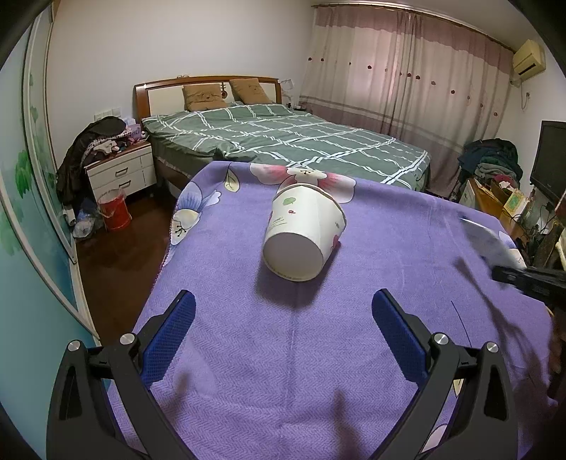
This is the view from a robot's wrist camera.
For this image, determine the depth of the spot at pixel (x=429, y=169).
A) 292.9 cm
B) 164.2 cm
B) 164.2 cm
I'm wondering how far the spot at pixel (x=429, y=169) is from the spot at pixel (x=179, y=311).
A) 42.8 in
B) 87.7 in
B) 87.7 in
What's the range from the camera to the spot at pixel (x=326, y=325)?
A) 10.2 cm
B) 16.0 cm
B) 16.0 cm
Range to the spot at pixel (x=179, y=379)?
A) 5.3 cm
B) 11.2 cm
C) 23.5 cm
B) 11.2 cm
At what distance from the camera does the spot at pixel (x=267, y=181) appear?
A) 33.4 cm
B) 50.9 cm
A) 33.4 cm
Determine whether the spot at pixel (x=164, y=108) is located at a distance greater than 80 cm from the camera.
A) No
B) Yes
B) Yes
